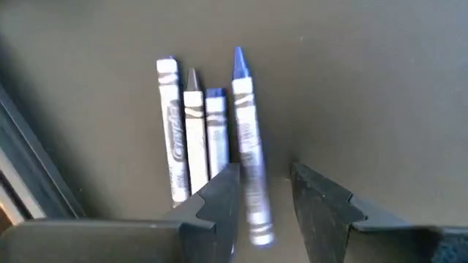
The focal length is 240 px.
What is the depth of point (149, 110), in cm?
11.8
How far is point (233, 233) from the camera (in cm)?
9.1
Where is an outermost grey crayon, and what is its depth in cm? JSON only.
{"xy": [166, 64], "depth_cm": 10.9}
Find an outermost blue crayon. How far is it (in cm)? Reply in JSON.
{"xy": [259, 215], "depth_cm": 11.4}
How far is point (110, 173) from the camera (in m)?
0.130
